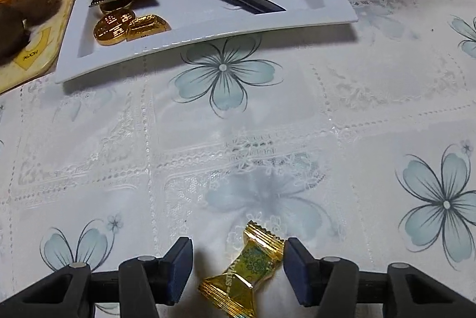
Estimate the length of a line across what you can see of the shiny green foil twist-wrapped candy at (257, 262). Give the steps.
True size ≈ 5.1 cm
Edge pixels: (221, 309), (278, 237)
Apparent size = √((278 - 221)² + (309 - 237)²) = 92 px
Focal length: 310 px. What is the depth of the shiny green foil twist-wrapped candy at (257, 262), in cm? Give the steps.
Depth = focal length · true size / apparent size = 310 · 5.1 / 92 = 17.2 cm
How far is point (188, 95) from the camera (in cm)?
21.8
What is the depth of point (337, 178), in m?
0.187
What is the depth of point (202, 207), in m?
0.190
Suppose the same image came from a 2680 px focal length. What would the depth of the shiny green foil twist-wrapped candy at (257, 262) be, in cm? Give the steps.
Depth = focal length · true size / apparent size = 2680 · 5.1 / 92 = 148.6 cm
